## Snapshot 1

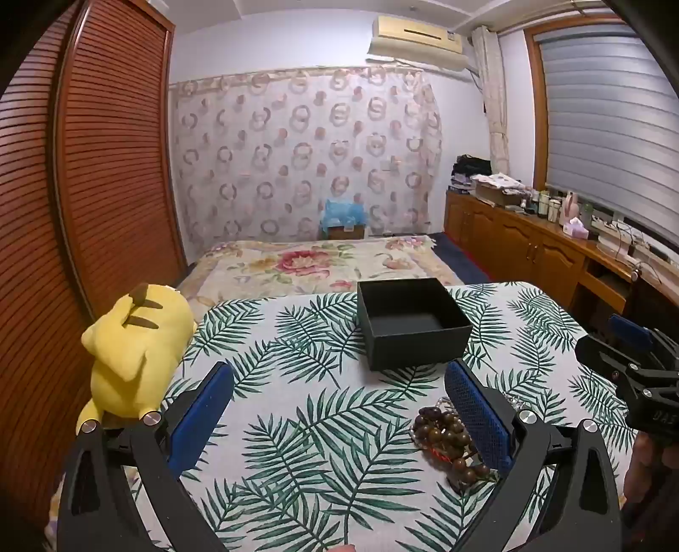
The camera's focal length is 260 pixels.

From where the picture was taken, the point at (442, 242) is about 150 centimeters away.
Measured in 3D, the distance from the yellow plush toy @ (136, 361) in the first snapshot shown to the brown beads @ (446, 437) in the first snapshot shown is 54 centimeters.
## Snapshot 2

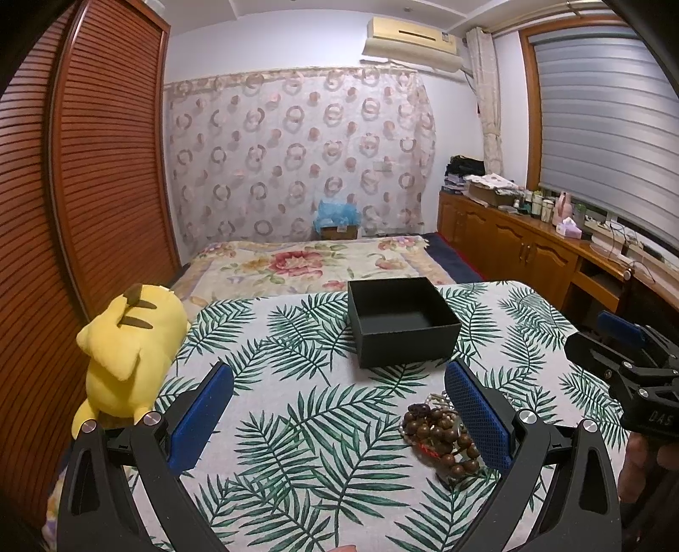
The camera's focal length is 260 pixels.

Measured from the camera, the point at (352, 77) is 163 centimeters away.
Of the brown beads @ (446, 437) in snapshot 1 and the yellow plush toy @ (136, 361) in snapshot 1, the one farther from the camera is the yellow plush toy.
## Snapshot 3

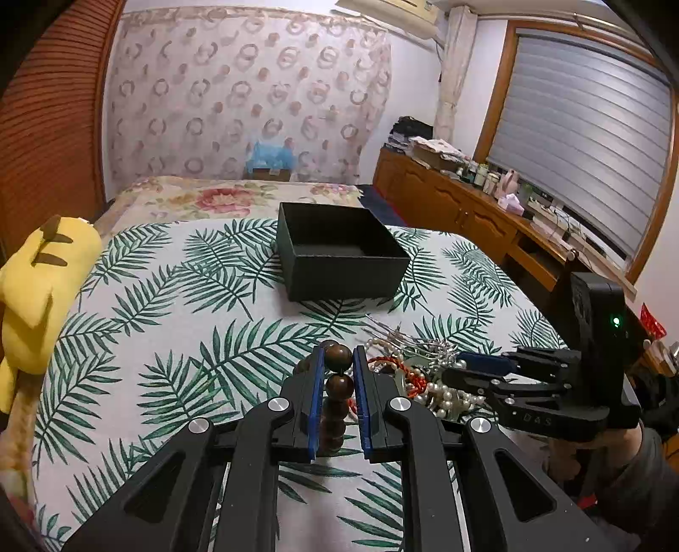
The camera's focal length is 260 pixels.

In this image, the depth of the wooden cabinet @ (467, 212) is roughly 141 centimeters.
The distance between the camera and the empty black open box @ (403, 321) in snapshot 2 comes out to 39 centimeters.
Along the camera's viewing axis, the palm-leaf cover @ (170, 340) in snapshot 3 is 19 centimeters out.
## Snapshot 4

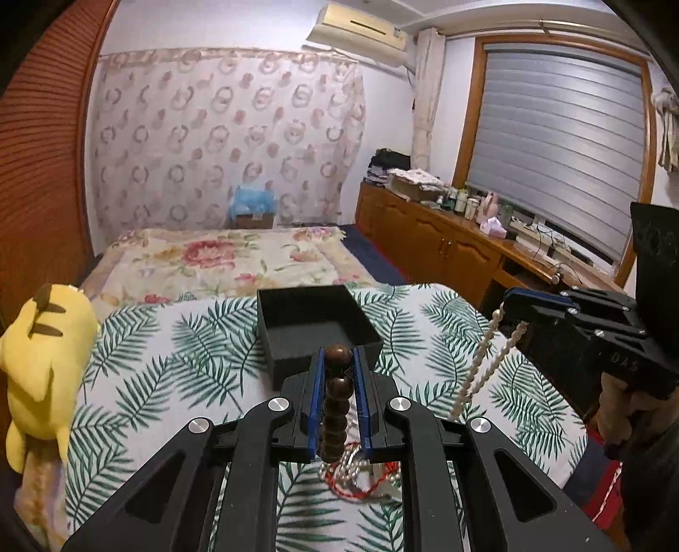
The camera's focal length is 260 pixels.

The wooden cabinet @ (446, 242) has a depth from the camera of 152 centimeters.
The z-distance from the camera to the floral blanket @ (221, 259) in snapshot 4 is 109 centimeters.
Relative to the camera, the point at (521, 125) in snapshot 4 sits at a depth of 123 centimeters.
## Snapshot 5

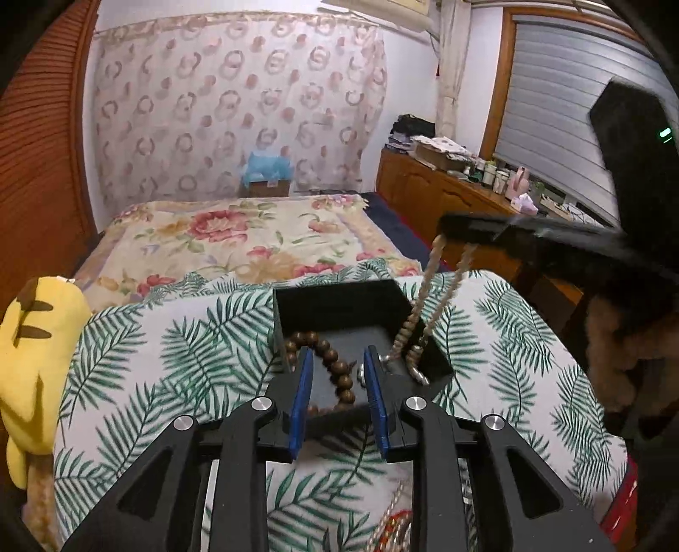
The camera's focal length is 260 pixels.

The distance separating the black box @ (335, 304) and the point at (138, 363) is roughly 22 centimeters.
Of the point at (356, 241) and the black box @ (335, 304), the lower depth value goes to the black box @ (335, 304).
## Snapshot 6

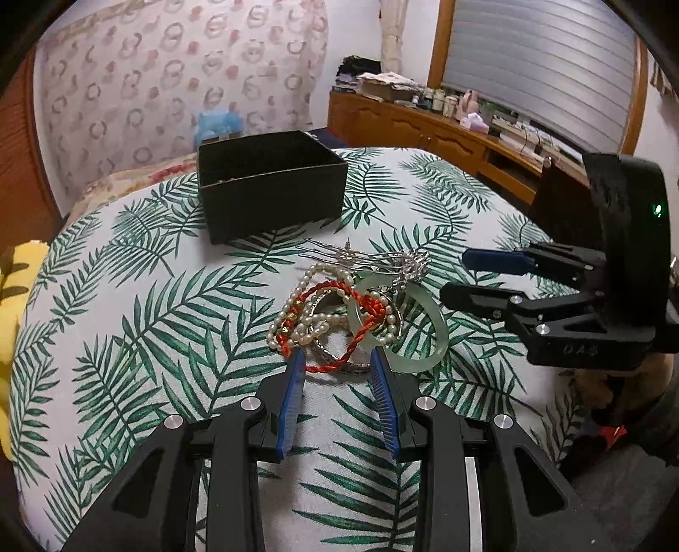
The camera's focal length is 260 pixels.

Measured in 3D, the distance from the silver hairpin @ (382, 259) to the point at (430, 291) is 5 centimeters.
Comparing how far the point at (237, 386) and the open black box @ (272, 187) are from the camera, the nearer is the point at (237, 386).
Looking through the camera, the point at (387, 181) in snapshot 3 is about 213 centimeters away.
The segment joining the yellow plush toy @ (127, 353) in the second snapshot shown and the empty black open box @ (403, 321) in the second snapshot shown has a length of 54 centimeters.
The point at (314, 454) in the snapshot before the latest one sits 18 centimeters from the camera.
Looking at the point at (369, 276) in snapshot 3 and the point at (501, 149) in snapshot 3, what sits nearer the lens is the point at (369, 276) in snapshot 3.
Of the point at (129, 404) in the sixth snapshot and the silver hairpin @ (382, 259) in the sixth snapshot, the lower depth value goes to the point at (129, 404) in the sixth snapshot.
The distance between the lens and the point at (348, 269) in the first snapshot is 123 centimeters.
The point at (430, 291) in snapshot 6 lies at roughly 19 centimeters from the camera.
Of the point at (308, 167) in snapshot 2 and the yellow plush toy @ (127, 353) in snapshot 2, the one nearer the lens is the yellow plush toy @ (127, 353) in snapshot 2.
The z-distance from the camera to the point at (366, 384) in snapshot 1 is 29 centimeters.
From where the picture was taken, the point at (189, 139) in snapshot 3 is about 151 centimeters away.
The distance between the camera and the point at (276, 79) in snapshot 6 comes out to 151 centimeters.
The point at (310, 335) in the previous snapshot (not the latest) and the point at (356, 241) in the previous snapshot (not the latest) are 82 centimeters apart.
